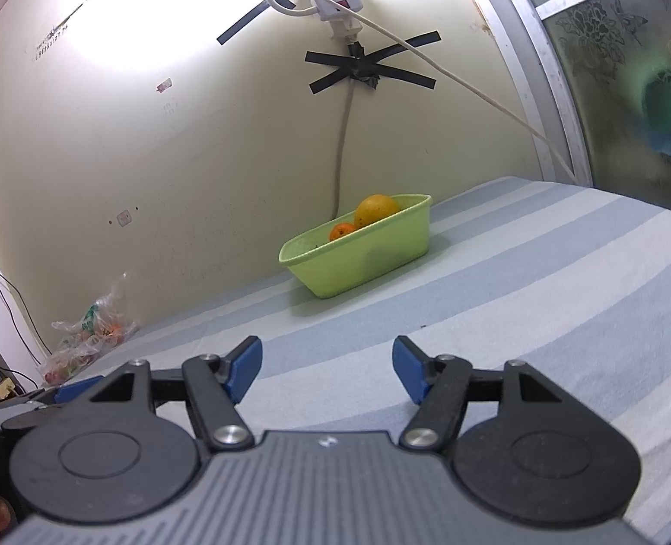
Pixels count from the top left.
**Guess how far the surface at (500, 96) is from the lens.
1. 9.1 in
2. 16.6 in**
2

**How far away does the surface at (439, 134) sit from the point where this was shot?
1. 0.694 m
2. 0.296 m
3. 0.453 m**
3

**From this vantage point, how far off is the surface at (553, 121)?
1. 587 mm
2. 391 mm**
2

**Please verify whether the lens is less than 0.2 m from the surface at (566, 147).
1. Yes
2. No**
2

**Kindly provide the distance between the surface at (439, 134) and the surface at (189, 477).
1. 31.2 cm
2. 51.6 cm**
2

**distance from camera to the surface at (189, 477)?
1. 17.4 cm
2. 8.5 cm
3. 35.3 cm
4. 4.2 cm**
4

